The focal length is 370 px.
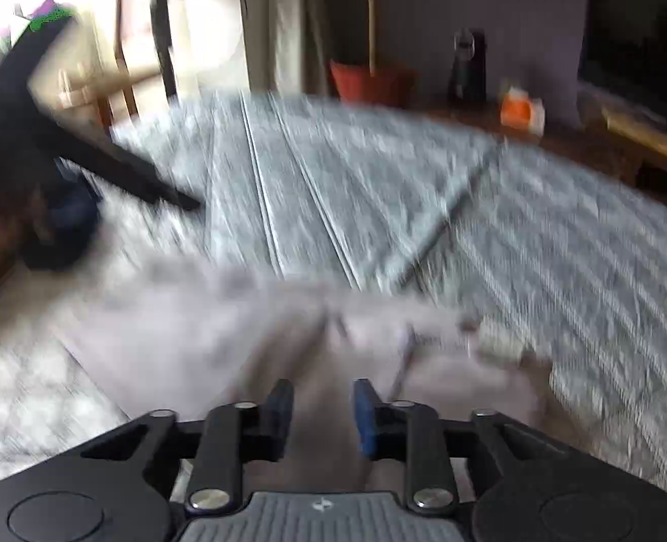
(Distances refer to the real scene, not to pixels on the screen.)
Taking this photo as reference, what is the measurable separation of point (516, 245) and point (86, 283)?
24.5cm

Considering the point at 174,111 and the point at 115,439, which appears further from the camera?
the point at 174,111

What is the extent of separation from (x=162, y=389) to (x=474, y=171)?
25.5 centimetres

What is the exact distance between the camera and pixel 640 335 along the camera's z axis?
0.480 feet

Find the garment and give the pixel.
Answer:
[233, 332]

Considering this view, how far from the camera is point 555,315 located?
159 millimetres

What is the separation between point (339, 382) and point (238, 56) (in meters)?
1.253

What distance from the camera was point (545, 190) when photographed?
10.09 inches

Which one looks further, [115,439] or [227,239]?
[227,239]

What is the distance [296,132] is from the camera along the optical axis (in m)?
0.338

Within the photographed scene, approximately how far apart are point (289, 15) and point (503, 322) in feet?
3.718

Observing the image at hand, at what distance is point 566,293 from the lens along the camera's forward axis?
170 millimetres

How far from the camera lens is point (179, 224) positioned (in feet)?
0.731

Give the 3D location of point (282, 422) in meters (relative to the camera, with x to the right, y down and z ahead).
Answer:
(-0.013, 0.038, 0.090)

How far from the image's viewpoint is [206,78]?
1122mm

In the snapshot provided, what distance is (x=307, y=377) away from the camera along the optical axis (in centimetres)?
13.0

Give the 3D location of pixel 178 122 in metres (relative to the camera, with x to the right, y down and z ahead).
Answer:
(-0.181, -0.180, 0.402)

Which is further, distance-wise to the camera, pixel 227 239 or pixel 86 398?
pixel 227 239
